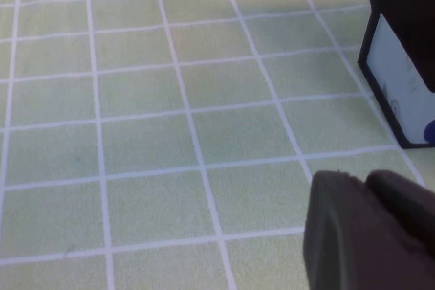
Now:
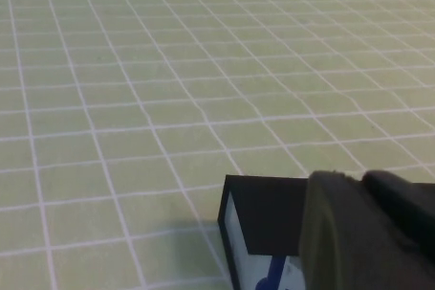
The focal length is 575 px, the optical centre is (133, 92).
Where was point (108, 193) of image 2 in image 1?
[234, 15]
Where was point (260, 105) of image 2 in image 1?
out of view
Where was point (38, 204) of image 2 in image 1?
[163, 25]
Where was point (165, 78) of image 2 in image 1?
out of view
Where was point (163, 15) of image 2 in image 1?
out of view
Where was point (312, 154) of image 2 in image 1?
out of view
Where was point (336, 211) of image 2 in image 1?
on the gripper
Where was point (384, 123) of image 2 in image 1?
out of view
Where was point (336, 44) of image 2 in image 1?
out of view
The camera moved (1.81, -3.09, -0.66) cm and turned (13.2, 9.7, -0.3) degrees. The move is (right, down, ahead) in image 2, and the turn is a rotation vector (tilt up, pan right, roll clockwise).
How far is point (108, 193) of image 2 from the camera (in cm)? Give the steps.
In image 1: (234, 15)
Lens distortion: small
Without the rotation = (234, 15) rotated by (-13.2, -9.7, 0.3) degrees = (135, 149)
Disparity in y = 149 - 193 = -44 px
Pixels from centre = 149 - 92 = 57 px
Depth = (focal length * move down - pixels from centre * move ahead) / disparity = (575 * (-3.09) - 57 * (-0.66)) / (-44) = (-1776.75 - (-37.62)) / (-44) = -1739.13 / (-44) = 39.5 cm
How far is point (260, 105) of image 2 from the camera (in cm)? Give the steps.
In image 1: out of view, so can't triangulate
Estimated depth ≈ 50.7 cm
